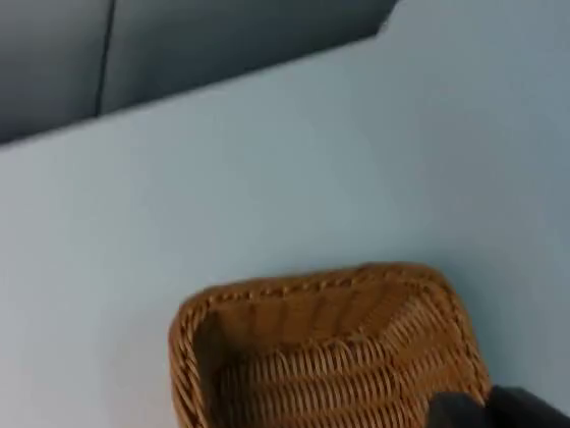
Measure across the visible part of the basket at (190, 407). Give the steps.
True span ~ 19.9 cm
Edge pixels: (170, 376), (488, 376)
Span in the image = 488 - 170 = 318 px
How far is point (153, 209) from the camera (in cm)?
42.1
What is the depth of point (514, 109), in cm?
54.9
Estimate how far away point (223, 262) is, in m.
0.427
